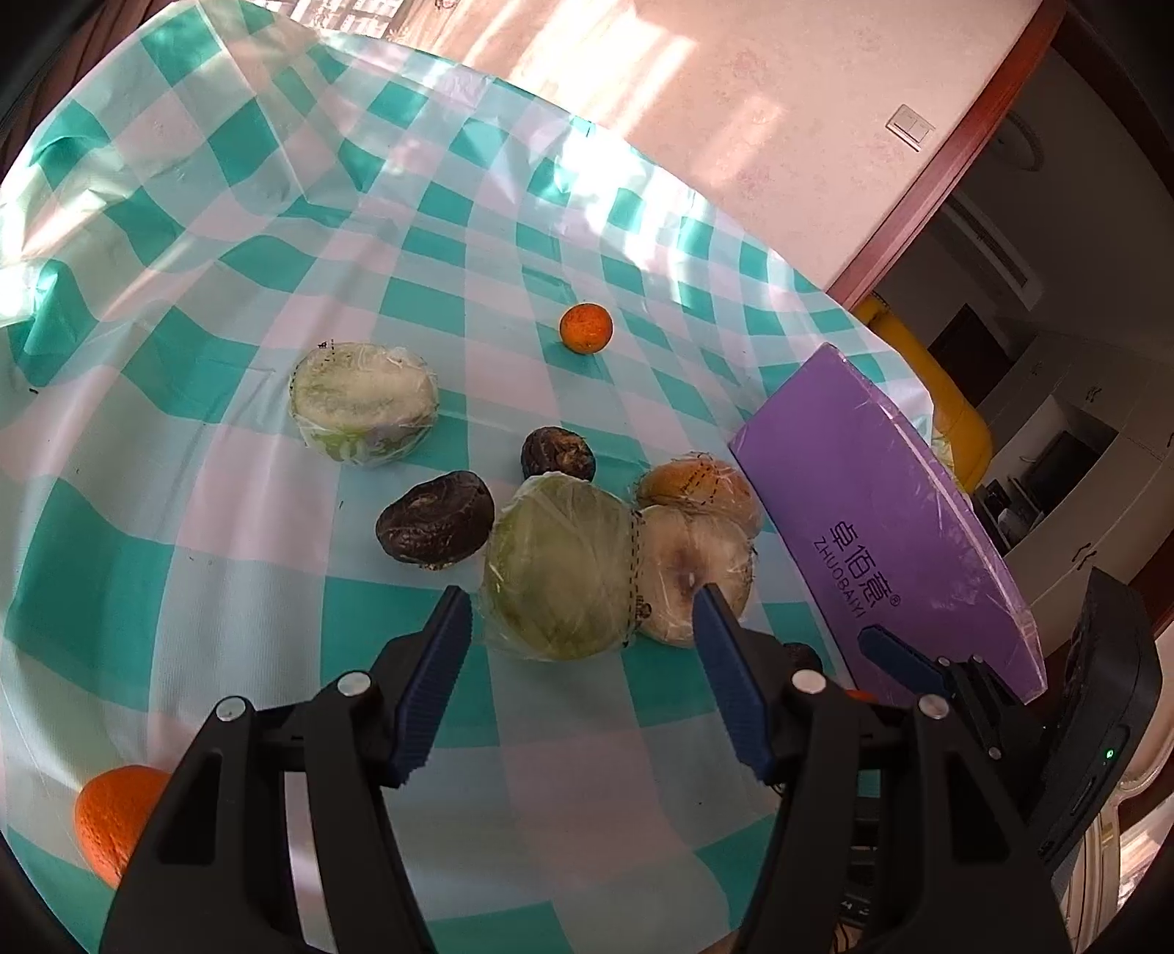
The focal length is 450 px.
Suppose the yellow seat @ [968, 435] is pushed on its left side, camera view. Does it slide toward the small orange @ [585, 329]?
No.
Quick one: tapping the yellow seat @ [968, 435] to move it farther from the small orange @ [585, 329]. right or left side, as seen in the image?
Left.
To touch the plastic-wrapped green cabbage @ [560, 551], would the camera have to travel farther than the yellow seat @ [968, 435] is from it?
No.
